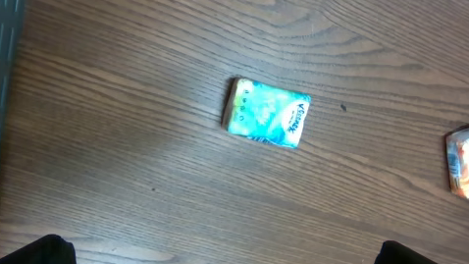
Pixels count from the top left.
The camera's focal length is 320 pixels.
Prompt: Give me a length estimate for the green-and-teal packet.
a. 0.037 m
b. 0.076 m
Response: b

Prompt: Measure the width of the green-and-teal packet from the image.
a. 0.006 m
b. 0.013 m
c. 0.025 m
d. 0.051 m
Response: d

